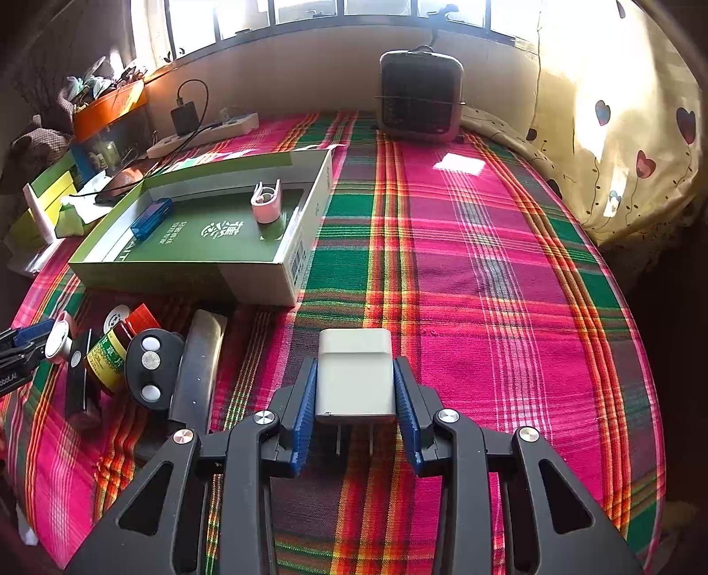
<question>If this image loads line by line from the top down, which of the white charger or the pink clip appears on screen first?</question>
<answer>The pink clip</answer>
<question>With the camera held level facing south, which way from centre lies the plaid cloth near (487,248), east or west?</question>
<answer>West</answer>
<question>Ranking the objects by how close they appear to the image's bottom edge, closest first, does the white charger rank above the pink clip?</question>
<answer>Yes</answer>
